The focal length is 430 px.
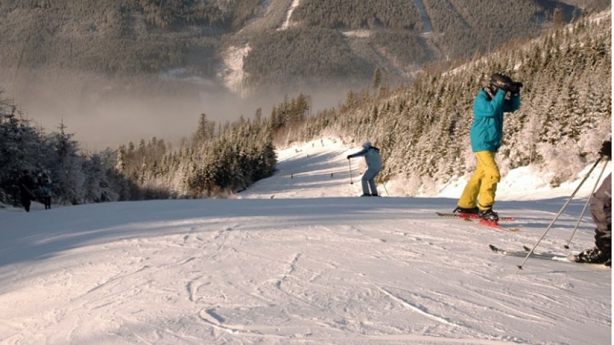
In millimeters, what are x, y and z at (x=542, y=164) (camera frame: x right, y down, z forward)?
(17983, -610, 33125)

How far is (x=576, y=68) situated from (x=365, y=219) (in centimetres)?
6822

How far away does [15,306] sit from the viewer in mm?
3629

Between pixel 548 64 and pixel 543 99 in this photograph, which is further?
pixel 548 64

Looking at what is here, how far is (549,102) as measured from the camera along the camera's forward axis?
128 feet

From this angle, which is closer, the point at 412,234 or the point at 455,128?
the point at 412,234

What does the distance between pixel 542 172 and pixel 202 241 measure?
3292cm

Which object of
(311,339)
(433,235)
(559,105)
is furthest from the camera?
(559,105)

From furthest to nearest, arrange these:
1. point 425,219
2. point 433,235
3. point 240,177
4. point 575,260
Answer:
point 240,177 > point 425,219 > point 433,235 > point 575,260

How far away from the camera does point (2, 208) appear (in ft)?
64.6

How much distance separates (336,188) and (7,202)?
36.6m

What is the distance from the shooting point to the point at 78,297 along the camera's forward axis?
3676 millimetres

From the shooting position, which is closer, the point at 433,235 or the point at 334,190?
the point at 433,235

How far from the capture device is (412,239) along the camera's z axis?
5.57 metres

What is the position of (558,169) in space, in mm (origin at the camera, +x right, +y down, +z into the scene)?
(17971, -206, 31078)

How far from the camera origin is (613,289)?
342cm

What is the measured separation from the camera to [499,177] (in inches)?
246

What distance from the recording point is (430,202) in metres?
10.0

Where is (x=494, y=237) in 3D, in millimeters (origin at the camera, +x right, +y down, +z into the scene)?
(2478, 868, 5750)

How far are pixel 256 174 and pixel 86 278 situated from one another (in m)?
66.2

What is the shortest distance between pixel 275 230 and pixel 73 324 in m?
3.36

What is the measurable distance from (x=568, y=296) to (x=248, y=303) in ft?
8.63

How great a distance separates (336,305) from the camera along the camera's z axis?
10.5 feet
